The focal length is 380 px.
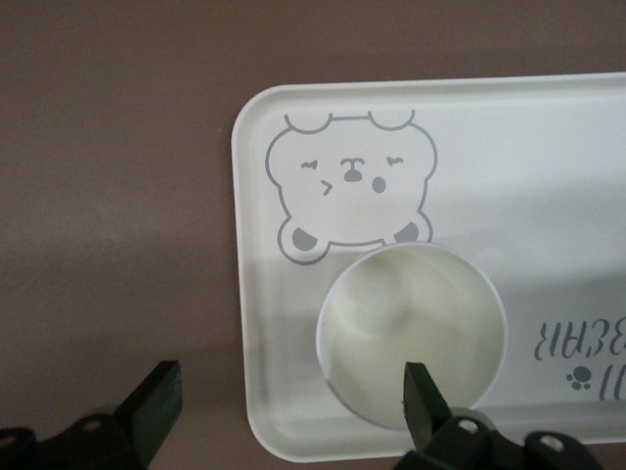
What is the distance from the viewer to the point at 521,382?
9.31 inches

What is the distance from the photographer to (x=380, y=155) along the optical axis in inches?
9.01

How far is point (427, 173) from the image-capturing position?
230mm

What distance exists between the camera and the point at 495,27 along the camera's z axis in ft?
0.75

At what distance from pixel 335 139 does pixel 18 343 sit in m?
0.23

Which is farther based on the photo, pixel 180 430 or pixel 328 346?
pixel 180 430

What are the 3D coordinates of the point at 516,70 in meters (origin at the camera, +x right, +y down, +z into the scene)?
(0.123, -0.104, 0.230)

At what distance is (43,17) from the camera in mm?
223

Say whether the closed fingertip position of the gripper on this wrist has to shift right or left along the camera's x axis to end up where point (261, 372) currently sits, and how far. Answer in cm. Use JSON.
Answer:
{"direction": "left", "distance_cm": 2.3}

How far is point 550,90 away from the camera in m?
0.23

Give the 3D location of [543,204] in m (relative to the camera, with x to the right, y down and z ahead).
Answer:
(0.140, -0.022, 0.232)

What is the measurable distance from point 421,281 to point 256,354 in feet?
0.36

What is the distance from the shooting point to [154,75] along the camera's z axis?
22.6cm

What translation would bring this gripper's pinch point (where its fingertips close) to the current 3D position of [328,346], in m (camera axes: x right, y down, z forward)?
(0.017, -0.002, 0.049)

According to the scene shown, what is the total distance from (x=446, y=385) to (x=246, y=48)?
0.23 metres

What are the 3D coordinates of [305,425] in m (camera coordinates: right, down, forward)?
(-0.006, 0.114, 0.231)

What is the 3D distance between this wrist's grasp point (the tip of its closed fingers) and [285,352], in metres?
0.07

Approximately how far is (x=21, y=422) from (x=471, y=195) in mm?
310

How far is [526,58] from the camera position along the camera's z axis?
0.755 feet

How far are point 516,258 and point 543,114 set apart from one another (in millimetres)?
90

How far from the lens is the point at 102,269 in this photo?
0.23m

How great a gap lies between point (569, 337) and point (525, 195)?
9.4cm

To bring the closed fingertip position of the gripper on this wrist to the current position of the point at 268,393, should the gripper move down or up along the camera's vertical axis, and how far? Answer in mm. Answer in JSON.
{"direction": "down", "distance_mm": 31}
